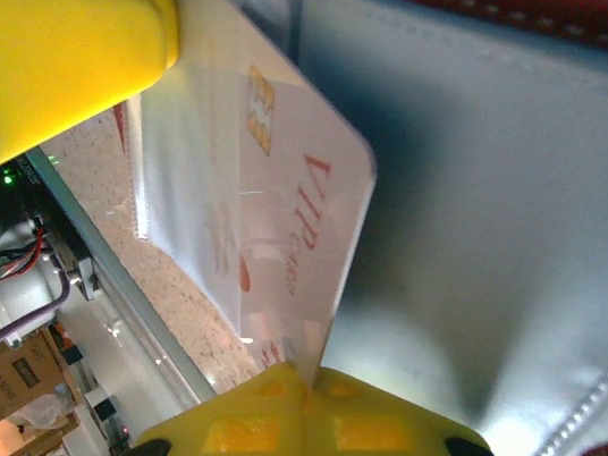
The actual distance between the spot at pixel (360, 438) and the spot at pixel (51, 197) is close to 34.6cm.
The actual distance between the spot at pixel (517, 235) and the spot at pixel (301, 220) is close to 3.1cm.
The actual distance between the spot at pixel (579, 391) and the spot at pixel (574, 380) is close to 0.2cm.
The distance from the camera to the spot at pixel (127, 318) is 31.4cm.
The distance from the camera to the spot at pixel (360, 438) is 6.5cm.
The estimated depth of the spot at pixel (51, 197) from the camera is 34.0cm.
